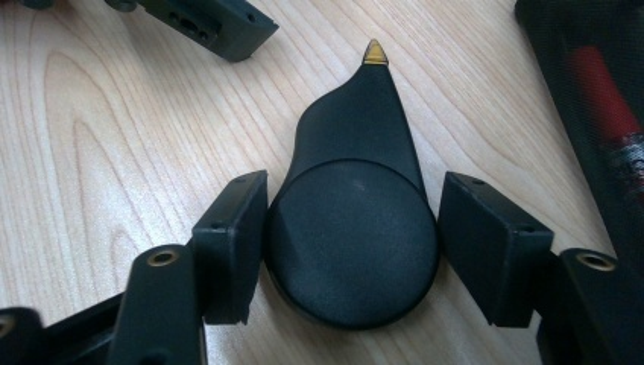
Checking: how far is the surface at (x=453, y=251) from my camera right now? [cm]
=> 8.5
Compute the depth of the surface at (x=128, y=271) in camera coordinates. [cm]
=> 10.3
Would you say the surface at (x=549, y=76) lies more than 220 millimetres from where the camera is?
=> Nope.
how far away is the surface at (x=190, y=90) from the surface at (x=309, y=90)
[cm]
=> 4.7
